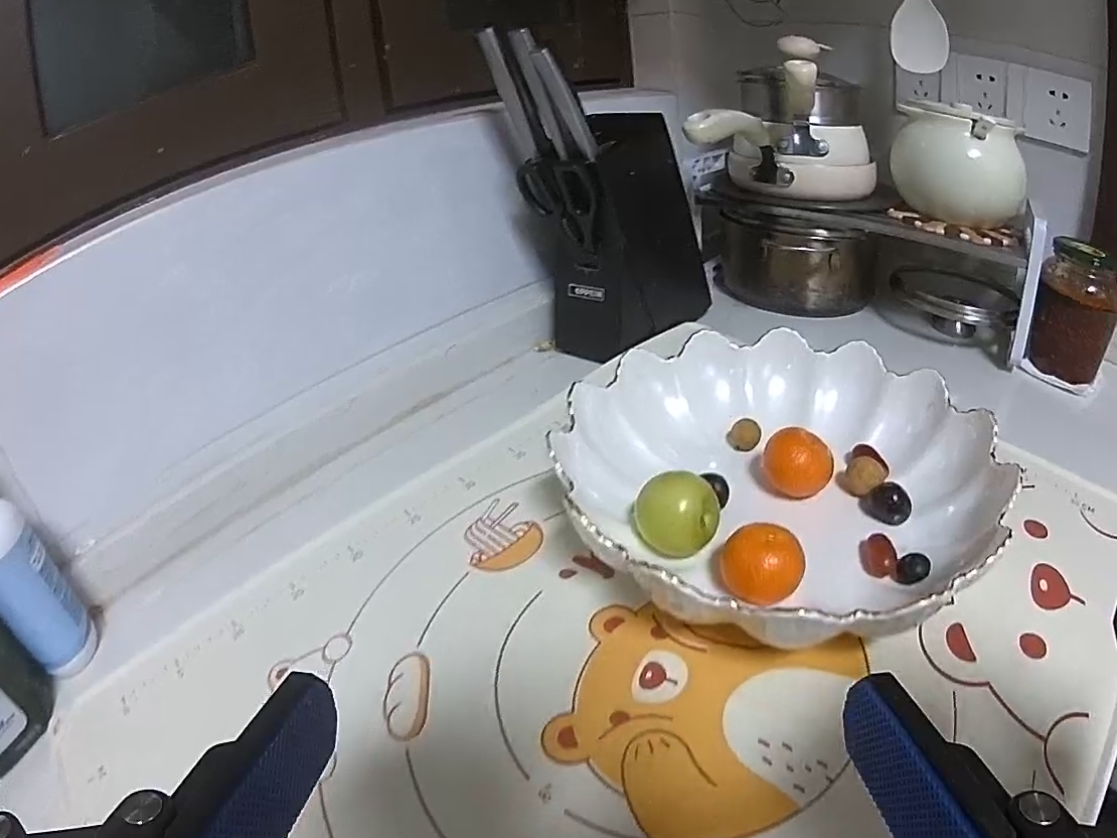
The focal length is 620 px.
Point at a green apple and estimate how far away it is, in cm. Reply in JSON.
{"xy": [677, 515], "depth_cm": 33.5}
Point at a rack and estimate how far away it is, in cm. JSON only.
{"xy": [807, 220], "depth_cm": 58.7}
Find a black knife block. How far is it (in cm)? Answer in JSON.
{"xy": [629, 240], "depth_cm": 51.3}
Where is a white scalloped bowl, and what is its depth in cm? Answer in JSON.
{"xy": [949, 442], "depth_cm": 36.9}
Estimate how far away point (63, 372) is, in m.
0.310
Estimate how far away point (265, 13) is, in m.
0.343
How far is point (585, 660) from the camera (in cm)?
32.1
